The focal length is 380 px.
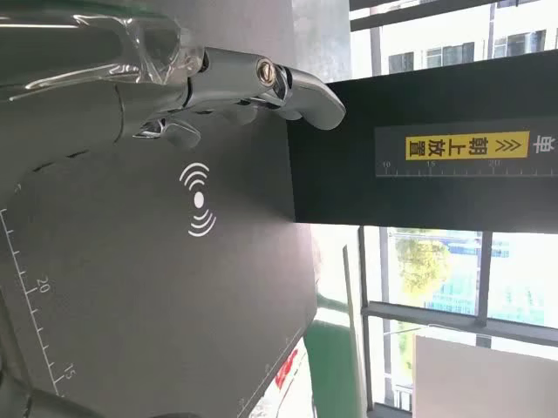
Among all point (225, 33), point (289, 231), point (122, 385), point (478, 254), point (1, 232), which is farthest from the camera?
point (478, 254)

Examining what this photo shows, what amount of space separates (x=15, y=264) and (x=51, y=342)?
0.045m

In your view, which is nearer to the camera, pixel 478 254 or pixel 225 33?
pixel 225 33

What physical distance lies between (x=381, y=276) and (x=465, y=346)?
920 millimetres

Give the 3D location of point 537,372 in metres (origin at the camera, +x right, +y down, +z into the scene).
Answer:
(1.841, 1.172, 2.825)

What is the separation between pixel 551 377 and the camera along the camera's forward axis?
279.7 cm

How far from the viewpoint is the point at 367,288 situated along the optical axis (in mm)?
3758

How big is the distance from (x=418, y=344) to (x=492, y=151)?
317.8cm

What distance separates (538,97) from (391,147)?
11.6cm

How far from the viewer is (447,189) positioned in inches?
14.13

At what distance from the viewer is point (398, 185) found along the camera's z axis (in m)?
0.377

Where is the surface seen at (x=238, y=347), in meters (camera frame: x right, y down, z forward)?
(-0.036, 0.123, 0.330)

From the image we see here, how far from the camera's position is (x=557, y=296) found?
297.3 centimetres

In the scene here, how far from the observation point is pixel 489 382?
2.975m

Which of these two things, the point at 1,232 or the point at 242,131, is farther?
the point at 242,131

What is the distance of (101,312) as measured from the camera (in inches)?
7.88

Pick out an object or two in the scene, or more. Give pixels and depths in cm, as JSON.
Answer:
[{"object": "scan plate", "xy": [163, 288], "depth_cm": 24.4}]

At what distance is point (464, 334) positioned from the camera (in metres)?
3.127
